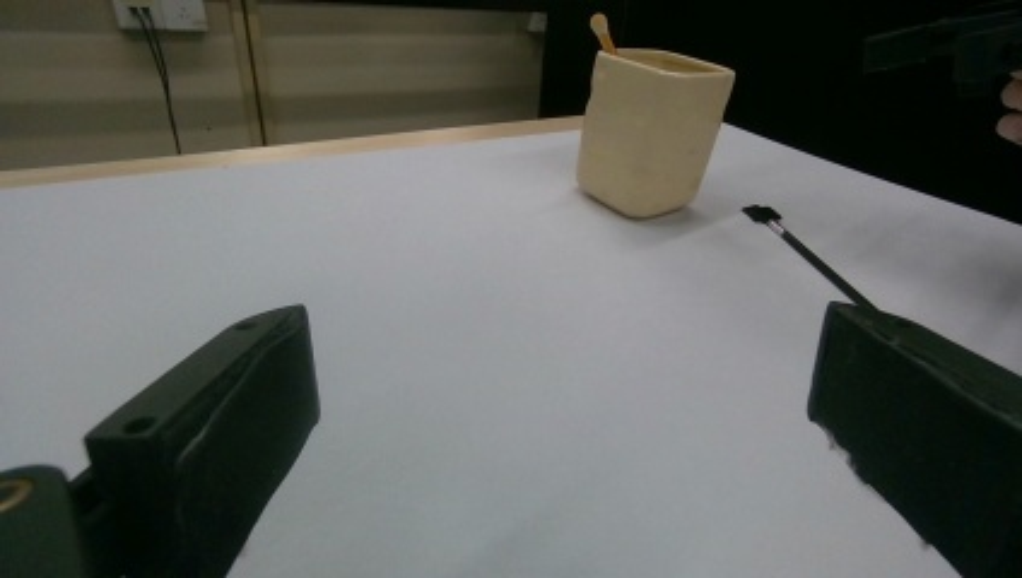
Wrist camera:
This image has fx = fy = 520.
Nudging the black brush near (815, 258) so it sits further from the image's vertical centre line means moving it which way, right or left?
a: right
b: left

a

Measuring how far the cup near (652, 133) is from the black brush near (815, 258), with the tape's end hooked on the black brush near (815, 258), which way does the tape run across the photo: left or right?
a: right
b: left

b

